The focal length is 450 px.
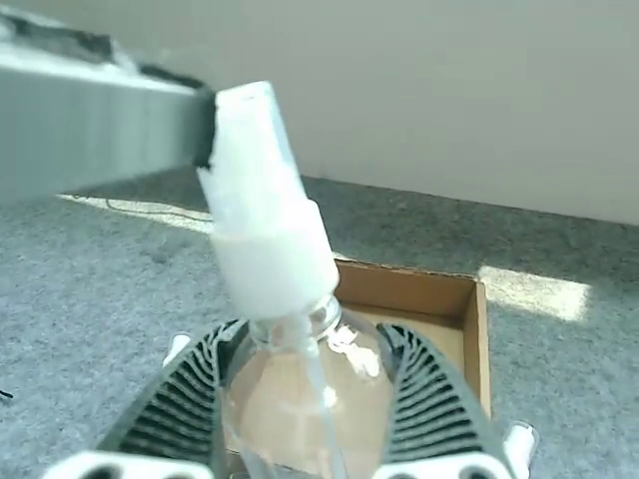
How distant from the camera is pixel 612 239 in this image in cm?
41.4

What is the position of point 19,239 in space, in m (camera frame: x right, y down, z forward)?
(-0.308, 0.000, 0.445)

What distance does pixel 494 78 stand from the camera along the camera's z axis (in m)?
0.398

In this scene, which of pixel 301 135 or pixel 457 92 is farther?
pixel 301 135

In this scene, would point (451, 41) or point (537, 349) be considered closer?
point (537, 349)

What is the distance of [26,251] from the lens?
0.429 meters

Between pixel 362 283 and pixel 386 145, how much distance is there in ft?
0.600

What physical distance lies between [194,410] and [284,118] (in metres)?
0.437

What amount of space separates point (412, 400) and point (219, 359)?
0.044 m

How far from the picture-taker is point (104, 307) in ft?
1.208

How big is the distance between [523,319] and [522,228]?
0.397 ft

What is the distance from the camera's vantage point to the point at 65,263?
41.3 centimetres

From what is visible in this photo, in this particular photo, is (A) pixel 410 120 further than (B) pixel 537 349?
Yes

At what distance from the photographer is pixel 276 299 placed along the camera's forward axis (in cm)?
9.3

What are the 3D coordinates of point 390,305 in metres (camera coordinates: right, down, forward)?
(0.047, 0.052, 0.352)

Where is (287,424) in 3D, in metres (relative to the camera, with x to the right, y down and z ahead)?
(-0.009, 0.039, 0.095)

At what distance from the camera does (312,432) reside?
0.094 meters

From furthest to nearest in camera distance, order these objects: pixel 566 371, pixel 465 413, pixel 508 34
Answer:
pixel 508 34 → pixel 566 371 → pixel 465 413

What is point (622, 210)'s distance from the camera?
0.426 m

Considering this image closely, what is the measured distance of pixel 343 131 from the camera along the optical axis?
18.75 inches

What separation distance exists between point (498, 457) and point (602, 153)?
409 mm

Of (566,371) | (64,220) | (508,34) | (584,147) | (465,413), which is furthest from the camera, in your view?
(64,220)
